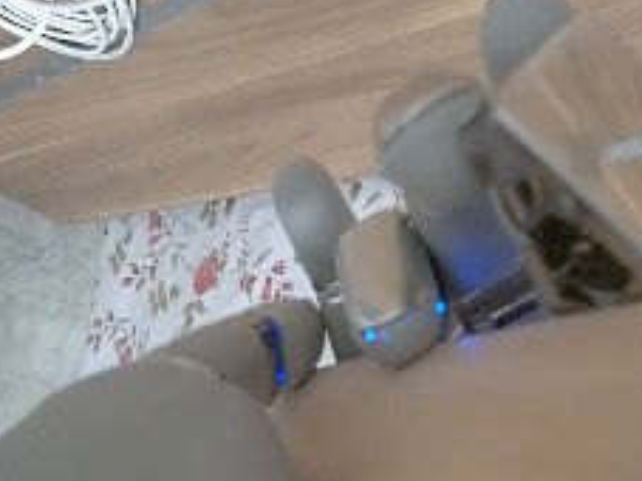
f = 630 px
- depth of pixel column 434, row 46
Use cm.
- 48.3 cm
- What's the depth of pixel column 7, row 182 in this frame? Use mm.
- 942 mm
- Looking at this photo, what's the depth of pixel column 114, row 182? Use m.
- 0.858 m
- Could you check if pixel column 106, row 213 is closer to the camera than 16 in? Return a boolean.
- False
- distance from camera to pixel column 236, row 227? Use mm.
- 842 mm
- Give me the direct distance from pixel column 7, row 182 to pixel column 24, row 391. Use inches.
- 11.7 in
